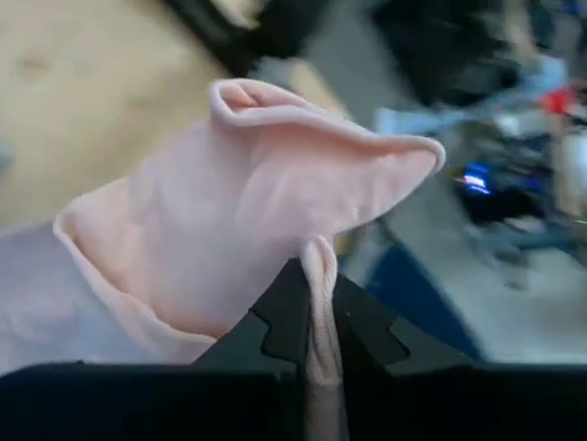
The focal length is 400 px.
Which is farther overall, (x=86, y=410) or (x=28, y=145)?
(x=28, y=145)

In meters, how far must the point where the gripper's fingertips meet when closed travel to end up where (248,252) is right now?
0.032

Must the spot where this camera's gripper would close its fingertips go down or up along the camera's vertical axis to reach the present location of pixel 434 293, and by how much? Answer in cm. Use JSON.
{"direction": "down", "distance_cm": 5.6}

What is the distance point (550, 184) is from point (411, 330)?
135.27 inches

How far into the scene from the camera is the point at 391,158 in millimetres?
139

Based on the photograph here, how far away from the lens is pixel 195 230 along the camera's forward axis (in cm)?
14.1

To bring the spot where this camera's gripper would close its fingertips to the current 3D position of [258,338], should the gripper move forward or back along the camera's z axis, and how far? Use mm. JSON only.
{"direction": "back", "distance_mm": 45}

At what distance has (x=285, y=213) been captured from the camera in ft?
0.438

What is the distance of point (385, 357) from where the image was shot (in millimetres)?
61

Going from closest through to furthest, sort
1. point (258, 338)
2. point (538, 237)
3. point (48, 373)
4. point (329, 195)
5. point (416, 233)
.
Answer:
1. point (48, 373)
2. point (258, 338)
3. point (329, 195)
4. point (416, 233)
5. point (538, 237)

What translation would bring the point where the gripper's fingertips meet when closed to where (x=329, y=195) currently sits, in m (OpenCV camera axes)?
(0.009, -0.027, 0.025)

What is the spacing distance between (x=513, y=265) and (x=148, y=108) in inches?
141.71

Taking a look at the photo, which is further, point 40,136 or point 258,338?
point 40,136

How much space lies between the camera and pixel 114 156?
45.0 centimetres

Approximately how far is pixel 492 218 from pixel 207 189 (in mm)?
3360

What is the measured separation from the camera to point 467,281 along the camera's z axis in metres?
3.024

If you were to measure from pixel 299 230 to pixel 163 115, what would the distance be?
44.2cm

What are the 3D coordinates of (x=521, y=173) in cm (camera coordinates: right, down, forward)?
(168.1, -34.9, 304.7)

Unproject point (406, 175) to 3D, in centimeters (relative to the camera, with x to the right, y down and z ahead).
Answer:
(3.8, -1.5, 13.8)

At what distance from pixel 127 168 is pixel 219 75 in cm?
23.0

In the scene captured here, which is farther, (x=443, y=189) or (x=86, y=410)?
(x=443, y=189)

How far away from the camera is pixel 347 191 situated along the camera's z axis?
13.5cm

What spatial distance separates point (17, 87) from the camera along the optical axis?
0.384 metres

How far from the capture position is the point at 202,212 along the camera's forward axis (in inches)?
5.59

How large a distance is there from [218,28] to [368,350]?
2.059 ft

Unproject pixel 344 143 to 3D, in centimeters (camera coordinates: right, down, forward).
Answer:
(1.7, -2.6, 13.9)

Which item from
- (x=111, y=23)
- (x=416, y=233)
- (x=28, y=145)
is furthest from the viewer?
(x=416, y=233)
